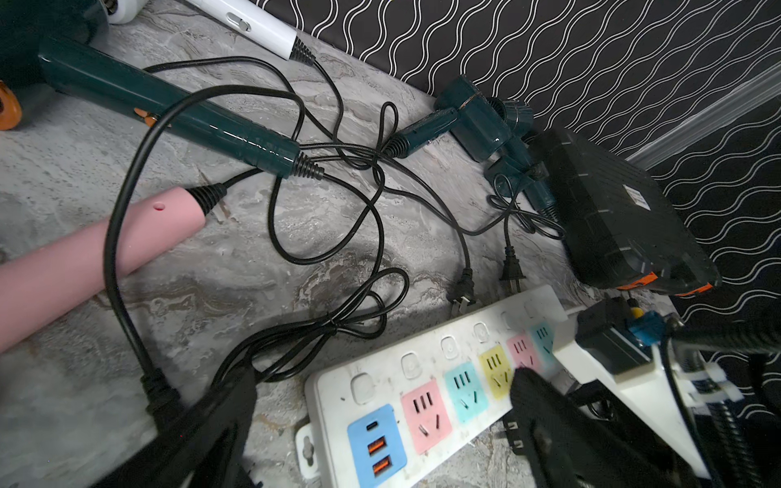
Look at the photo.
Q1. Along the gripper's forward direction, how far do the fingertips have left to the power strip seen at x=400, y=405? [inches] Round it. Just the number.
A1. 2

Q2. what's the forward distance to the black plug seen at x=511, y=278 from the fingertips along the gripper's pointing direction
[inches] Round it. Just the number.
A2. 8

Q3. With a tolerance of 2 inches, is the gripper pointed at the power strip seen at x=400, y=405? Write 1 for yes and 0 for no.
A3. 0

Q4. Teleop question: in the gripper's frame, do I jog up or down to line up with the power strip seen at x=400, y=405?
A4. down

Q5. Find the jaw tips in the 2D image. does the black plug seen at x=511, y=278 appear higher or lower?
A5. higher

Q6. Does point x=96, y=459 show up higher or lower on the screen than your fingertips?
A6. lower

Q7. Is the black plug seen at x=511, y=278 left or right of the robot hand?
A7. right

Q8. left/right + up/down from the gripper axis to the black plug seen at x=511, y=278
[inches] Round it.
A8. 6 to the right; 4 down

